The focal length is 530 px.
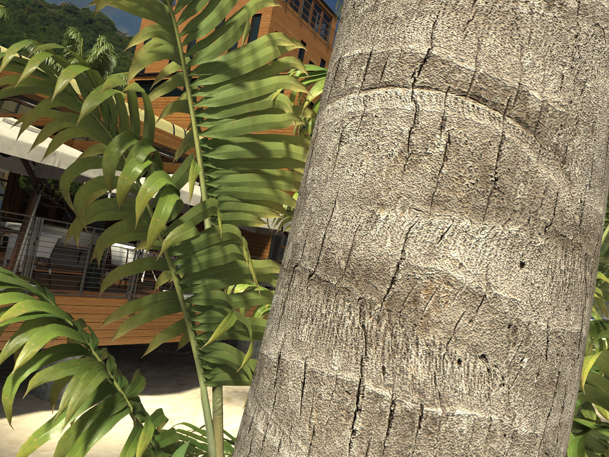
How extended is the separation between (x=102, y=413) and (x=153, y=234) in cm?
70

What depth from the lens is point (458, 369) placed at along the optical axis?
1.71ft

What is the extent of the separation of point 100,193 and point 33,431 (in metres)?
5.93

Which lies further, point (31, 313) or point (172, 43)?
point (172, 43)

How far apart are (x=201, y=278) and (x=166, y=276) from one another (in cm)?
44

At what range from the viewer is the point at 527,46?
1.86 ft

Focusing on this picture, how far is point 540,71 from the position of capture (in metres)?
0.57

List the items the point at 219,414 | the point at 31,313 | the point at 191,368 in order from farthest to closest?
the point at 191,368 → the point at 219,414 → the point at 31,313

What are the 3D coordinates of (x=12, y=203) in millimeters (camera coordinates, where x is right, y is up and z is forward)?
(-9035, 470, 16298)

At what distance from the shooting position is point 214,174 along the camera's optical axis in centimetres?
210

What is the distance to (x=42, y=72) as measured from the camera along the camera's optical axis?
5.64ft

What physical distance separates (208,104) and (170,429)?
1.44 meters

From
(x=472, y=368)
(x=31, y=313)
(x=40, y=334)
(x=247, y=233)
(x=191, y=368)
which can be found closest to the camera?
(x=472, y=368)

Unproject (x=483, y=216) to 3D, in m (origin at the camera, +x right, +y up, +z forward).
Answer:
(0.18, 0.00, 0.54)

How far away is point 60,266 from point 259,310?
9.25 metres

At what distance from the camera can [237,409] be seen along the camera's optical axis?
31.7 feet

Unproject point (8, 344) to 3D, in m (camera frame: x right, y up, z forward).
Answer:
(-0.97, -0.41, 1.73)

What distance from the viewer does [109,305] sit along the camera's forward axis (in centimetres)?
788

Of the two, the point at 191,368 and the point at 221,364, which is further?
the point at 191,368

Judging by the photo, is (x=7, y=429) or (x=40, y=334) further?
(x=7, y=429)

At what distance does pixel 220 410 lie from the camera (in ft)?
6.85

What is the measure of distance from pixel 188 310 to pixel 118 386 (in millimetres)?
443

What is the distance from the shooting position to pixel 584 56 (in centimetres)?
59
